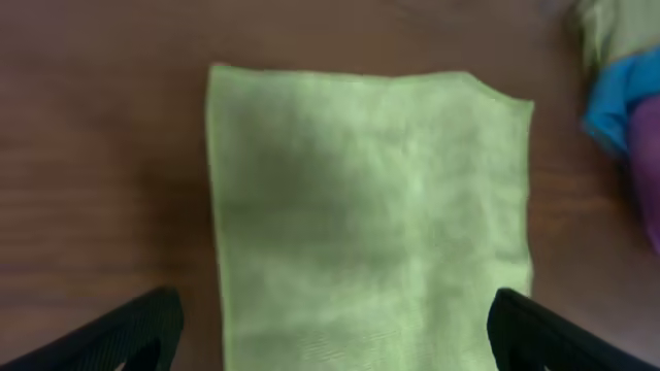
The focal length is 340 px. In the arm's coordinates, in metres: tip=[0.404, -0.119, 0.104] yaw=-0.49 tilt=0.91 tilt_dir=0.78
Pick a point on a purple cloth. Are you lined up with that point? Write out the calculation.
Purple cloth: at (645, 120)
Where the gripper would land, going straight down: (259, 313)
Error right in the image ~ 0.378 m
Error up in the image ~ 0.196 m
Image right, in the arm's axes = (cos(yaw), sin(yaw)) = (cos(-0.49), sin(-0.49)) = (0.882, -0.471)
Image up, in the arm's axes = (-sin(yaw), cos(yaw)) = (0.471, 0.882)
Move = error right * image right + error up * image up = 0.378 * (0.882, -0.471) + 0.196 * (0.471, 0.882) = (0.426, -0.005) m
New position = tip + move = (0.404, -0.119) + (0.426, -0.005) = (0.830, -0.124) m
Distance to move = sqrt(0.426**2 + (-0.005)**2) = 0.426 m
Lined up (within 0.02 m)? 0.426 >= 0.02, so no
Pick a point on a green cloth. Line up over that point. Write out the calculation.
Green cloth: at (369, 165)
Where the gripper would land, going straight down: (259, 313)
Error right in the image ~ 0.072 m
Error up in the image ~ 0.107 m
Image right, in the arm's axes = (cos(yaw), sin(yaw)) = (cos(-0.49), sin(-0.49)) = (0.882, -0.471)
Image up, in the arm's axes = (-sin(yaw), cos(yaw)) = (0.471, 0.882)
Move = error right * image right + error up * image up = 0.072 * (0.882, -0.471) + 0.107 * (0.471, 0.882) = (0.114, 0.060) m
New position = tip + move = (0.404, -0.119) + (0.114, 0.060) = (0.518, -0.059) m
Distance to move = sqrt(0.114**2 + 0.060**2) = 0.129 m
Lined up before moving (within 0.02 m)? 0.129 >= 0.02, so no
